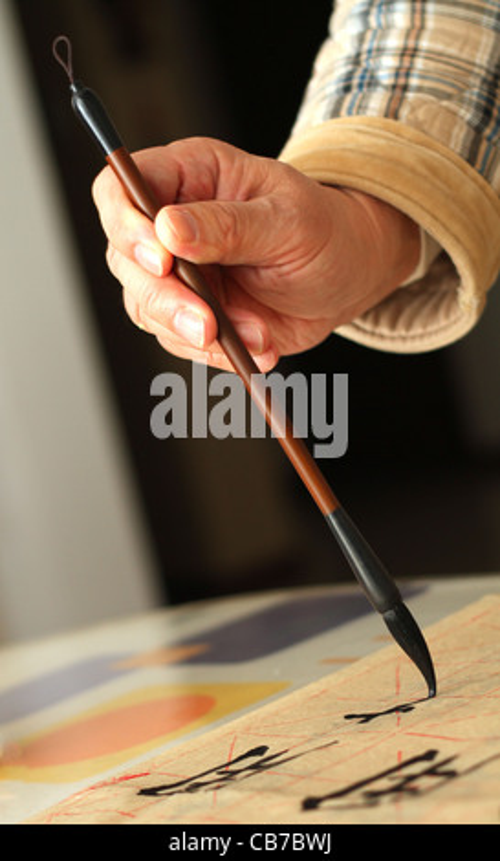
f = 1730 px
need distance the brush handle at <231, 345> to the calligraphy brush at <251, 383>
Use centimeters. 2 centimeters.
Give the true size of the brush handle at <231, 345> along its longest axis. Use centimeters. 15 centimeters.
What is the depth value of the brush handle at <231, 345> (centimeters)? 64 centimeters.
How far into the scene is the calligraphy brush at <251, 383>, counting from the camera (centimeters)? 63 centimeters.
